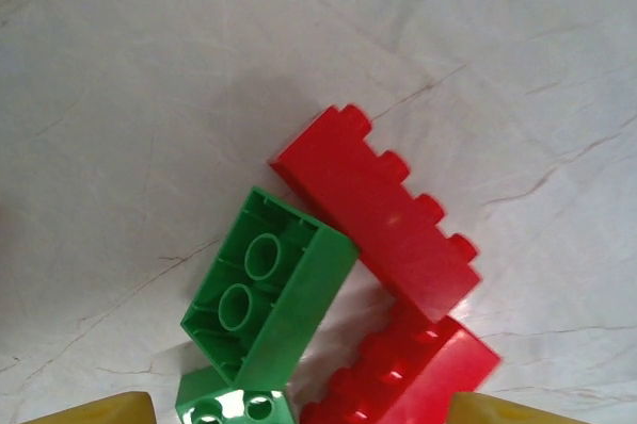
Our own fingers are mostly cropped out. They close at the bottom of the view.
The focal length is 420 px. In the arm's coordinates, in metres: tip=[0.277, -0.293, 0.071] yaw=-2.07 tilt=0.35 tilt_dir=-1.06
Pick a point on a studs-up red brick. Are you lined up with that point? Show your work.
Studs-up red brick: at (350, 185)
Where the gripper would land: (285, 374)
Gap right in the image ≈ 0.017 m
Gap up in the image ≈ 0.050 m
Image right, in the arm's axes = (cos(yaw), sin(yaw)) = (cos(-2.07), sin(-2.07)) = (-0.479, -0.878)
Image up, in the arm's axes = (-sin(yaw), cos(yaw)) = (0.878, -0.479)
Move = gap right × image right + gap up × image up = 0.017 × (-0.479, -0.878) + 0.050 × (0.878, -0.479) = (0.036, -0.039) m
New position = tip + move = (0.277, -0.293) + (0.036, -0.039) = (0.313, -0.332) m
Distance to move = √(0.036² + (-0.039)²) = 0.053 m
Lined up (within 0.02 m)? 0.053 ≥ 0.02, so no
